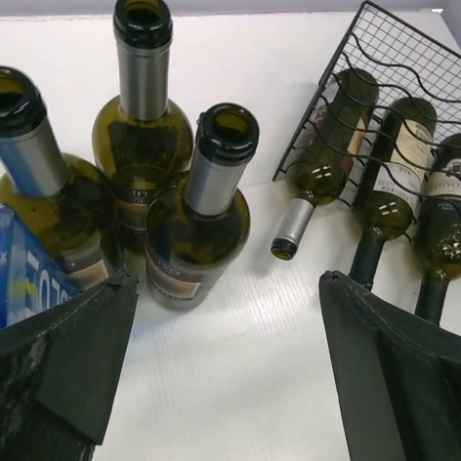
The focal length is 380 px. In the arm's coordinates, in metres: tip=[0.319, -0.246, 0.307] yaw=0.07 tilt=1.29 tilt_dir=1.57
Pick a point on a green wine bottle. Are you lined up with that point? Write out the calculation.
Green wine bottle: pixel (384, 207)
Where the gripper would land, going straight down: (172, 353)
Error right in the image ≈ 0.226 m
Error up in the image ≈ 0.160 m
Image right, in the arm's axes = (cos(yaw), sin(yaw)) = (cos(0.07), sin(0.07)) = (0.998, 0.070)
Image up, in the arm's axes = (-sin(yaw), cos(yaw)) = (-0.070, 0.998)
Move = error right · image right + error up · image up = 0.226 · (0.998, 0.070) + 0.160 · (-0.070, 0.998) = (0.214, 0.176) m
Target = tip + move = (0.319, -0.246) + (0.214, 0.176) = (0.533, -0.070) m
Length of the move = √(0.214² + 0.176²) = 0.277 m
Lined up (within 0.02 m)? 0.277 ≥ 0.02, so no
